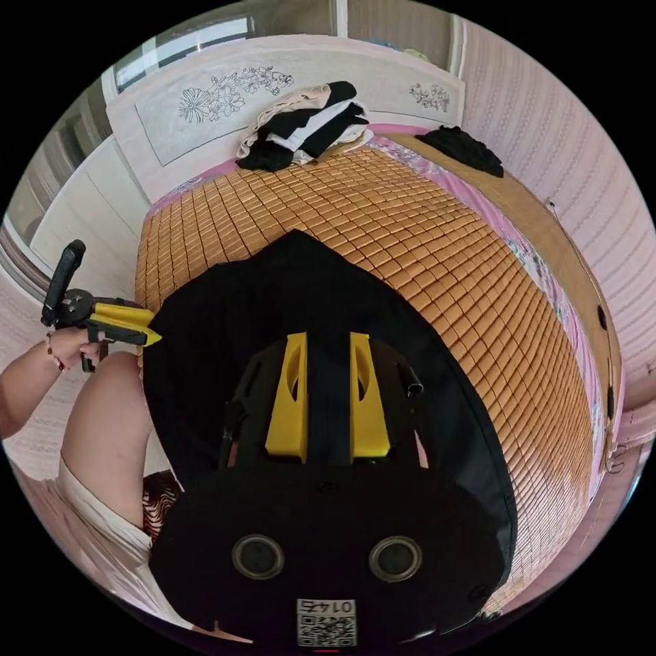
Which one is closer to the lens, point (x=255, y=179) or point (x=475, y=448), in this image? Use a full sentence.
Comparing point (x=255, y=179) with point (x=475, y=448), the nearer to the camera is point (x=475, y=448).
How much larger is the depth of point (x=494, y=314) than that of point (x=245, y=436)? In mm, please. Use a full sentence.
The depth of point (x=494, y=314) exceeds that of point (x=245, y=436) by 212 millimeters.
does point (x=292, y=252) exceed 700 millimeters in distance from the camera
No.
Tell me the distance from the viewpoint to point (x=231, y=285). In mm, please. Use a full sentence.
The camera sees point (x=231, y=285) at a depth of 250 millimeters.
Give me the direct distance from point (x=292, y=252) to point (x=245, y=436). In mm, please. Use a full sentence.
In the real scene, point (x=292, y=252) and point (x=245, y=436) are separated by 274 millimeters, point to point.
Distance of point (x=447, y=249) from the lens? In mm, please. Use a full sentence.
Measured from the camera, point (x=447, y=249) is 315 millimeters away.
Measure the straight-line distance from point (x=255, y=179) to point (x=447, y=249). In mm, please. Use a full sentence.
Point (x=447, y=249) lies at a distance from point (x=255, y=179) of about 505 millimeters.
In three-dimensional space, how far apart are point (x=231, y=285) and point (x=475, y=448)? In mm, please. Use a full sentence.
The distance of point (x=231, y=285) from point (x=475, y=448) is about 418 millimeters.
